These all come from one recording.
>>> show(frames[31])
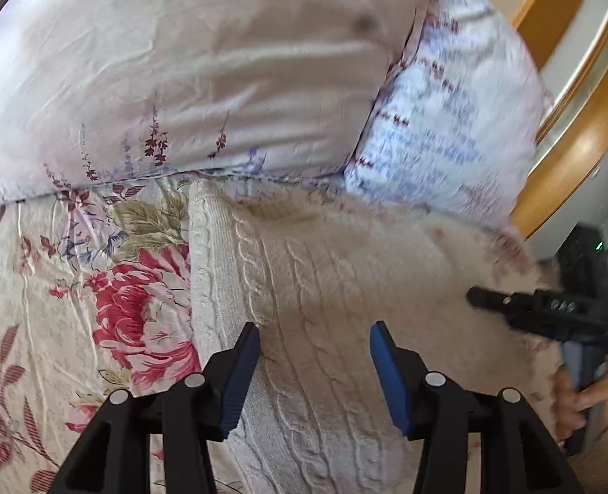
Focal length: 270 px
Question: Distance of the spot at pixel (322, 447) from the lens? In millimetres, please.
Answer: 104 mm

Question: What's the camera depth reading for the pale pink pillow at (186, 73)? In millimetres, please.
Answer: 146 mm

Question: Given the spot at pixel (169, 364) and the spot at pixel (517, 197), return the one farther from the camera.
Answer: The spot at pixel (517, 197)

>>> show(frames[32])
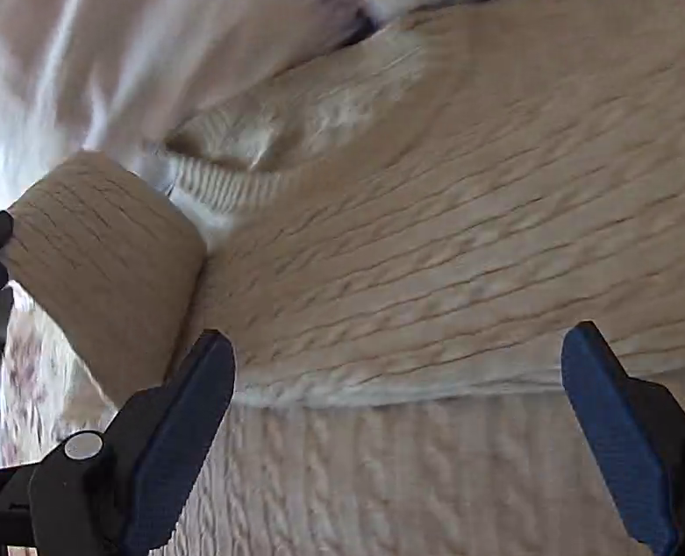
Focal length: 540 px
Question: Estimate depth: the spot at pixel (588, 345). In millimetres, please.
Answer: 98 mm

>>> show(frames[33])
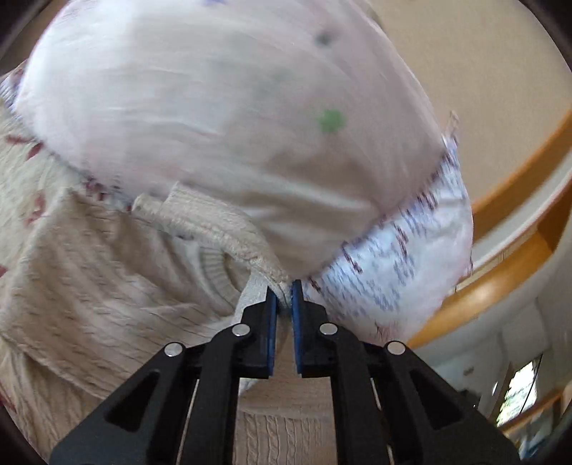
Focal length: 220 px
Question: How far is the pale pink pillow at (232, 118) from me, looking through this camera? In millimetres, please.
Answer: 130 mm

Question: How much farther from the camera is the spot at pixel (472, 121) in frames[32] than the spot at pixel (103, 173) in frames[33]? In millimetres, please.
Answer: 67 mm

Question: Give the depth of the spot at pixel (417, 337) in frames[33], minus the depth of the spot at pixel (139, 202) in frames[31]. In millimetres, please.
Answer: 1108 mm

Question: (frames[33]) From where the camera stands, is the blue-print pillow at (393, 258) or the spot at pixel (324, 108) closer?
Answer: The spot at pixel (324, 108)

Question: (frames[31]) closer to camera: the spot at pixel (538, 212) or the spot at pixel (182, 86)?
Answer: The spot at pixel (182, 86)

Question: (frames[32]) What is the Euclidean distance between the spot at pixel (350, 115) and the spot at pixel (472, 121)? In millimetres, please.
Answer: 77 mm

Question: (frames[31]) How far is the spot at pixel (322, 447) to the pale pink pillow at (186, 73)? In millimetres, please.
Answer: 240 mm

